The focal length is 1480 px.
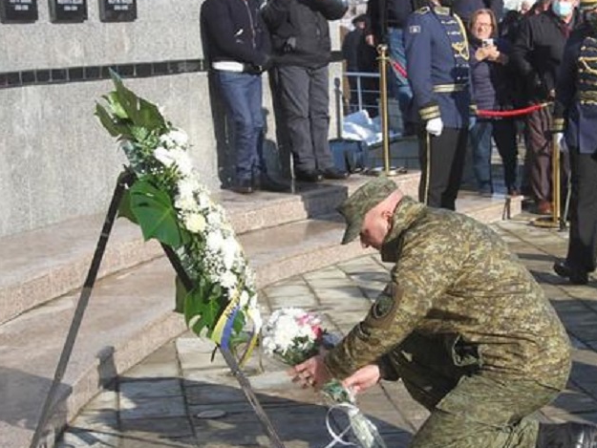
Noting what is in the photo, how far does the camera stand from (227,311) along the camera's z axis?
213 inches

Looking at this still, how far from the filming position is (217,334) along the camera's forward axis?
539cm

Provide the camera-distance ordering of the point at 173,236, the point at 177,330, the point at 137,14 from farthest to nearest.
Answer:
the point at 137,14 → the point at 177,330 → the point at 173,236

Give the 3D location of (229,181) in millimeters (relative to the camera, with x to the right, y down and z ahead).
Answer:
(-571, -357, 12360)

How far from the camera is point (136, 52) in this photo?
1111 centimetres

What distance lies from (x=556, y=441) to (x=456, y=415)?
41 centimetres

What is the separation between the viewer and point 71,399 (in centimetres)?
684

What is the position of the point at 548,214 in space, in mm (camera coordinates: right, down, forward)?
(2157, -83, 12747)

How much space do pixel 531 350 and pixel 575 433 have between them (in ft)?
1.20

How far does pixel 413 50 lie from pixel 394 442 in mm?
4676

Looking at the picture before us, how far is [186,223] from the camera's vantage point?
17.1ft

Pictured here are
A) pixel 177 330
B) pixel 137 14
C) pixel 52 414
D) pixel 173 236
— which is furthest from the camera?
pixel 137 14

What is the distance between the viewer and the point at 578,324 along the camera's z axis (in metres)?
8.70

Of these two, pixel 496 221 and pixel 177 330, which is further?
pixel 496 221

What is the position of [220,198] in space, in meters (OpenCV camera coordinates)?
(-0.62, -0.20, 11.70)

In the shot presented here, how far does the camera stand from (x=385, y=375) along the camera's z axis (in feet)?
20.2

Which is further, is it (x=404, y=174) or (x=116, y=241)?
(x=404, y=174)

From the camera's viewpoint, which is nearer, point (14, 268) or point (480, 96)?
point (14, 268)

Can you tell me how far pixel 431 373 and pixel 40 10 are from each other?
5.01 m

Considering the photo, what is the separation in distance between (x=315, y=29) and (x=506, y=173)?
233cm

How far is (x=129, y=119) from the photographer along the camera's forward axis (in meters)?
5.26

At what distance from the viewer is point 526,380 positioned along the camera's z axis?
5.65m

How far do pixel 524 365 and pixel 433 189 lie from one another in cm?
537
